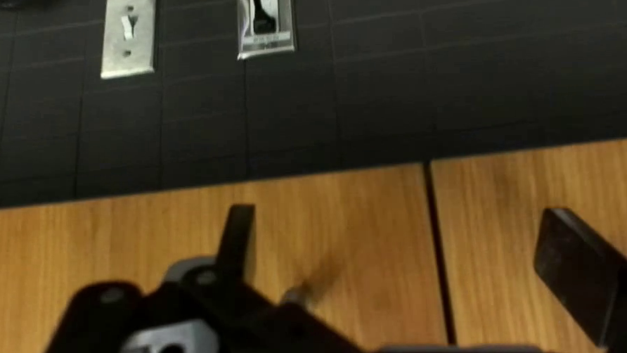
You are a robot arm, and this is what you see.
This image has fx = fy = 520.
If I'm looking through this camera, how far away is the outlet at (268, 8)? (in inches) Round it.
23
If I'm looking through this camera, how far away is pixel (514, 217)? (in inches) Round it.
8
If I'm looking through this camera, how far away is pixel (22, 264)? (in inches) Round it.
9
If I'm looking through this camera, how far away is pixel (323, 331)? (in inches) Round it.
4
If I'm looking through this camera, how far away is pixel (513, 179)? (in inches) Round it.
8
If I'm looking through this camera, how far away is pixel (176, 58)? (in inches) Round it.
24
